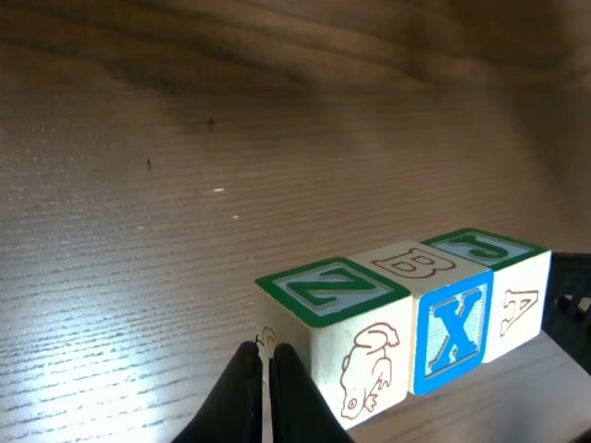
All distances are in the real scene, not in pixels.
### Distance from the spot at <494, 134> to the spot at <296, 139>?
6.9 in

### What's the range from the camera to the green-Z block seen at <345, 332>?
3.5 in

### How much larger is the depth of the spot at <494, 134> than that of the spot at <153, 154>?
4.9 in

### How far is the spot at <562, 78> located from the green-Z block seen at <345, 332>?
14.3 in

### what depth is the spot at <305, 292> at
4.0 in

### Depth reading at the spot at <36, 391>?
7.0 in

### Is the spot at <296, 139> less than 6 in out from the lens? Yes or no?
no

